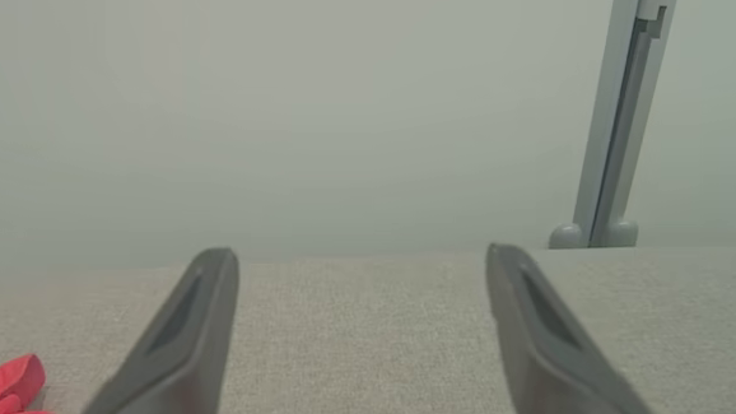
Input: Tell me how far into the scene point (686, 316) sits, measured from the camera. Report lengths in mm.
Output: ~391 mm
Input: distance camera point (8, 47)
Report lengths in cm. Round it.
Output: ~62 cm
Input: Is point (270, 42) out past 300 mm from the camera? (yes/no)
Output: yes
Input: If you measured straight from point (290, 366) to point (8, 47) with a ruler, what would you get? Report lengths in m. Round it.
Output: ~0.49 m
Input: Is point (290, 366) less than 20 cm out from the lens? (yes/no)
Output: no
